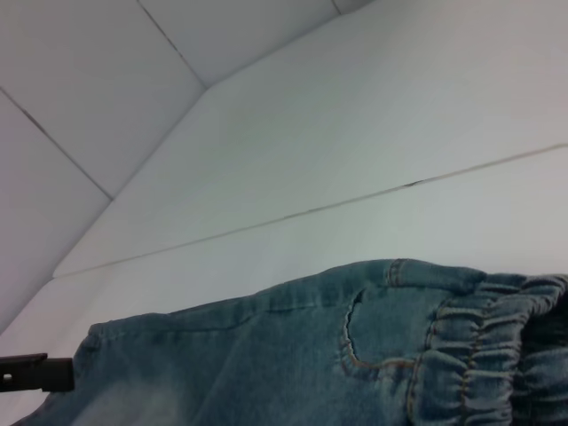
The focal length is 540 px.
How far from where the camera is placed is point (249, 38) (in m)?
1.082

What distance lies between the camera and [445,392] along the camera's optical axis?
22.7 centimetres

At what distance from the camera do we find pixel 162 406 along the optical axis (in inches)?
17.31

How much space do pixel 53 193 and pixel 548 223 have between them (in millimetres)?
823

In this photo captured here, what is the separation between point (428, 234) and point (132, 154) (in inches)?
30.84

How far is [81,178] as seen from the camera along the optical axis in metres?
0.970

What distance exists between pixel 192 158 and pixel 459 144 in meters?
0.555

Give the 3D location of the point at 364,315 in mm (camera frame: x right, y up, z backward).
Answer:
(45, -61, -323)

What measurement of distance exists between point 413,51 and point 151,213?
449 millimetres

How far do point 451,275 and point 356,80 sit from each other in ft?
1.591

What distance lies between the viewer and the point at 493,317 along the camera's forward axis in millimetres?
234

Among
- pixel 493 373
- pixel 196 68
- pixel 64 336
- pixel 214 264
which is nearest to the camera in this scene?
pixel 493 373

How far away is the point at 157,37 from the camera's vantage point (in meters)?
1.124

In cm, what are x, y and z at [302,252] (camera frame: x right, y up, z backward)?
(1.2, -3.5, -48.5)

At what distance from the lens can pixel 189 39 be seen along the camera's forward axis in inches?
44.52

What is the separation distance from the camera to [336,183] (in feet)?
1.769

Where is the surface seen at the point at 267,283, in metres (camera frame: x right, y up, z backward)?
(-0.019, -0.063, -0.480)

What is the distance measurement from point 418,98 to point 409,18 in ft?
0.849

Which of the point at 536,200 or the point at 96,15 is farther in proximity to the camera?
the point at 96,15

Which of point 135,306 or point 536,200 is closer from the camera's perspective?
point 536,200

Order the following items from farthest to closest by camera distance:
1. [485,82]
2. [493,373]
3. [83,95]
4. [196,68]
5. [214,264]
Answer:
[196,68]
[83,95]
[214,264]
[485,82]
[493,373]

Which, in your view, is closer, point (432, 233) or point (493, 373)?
point (493, 373)

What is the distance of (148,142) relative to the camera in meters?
1.084
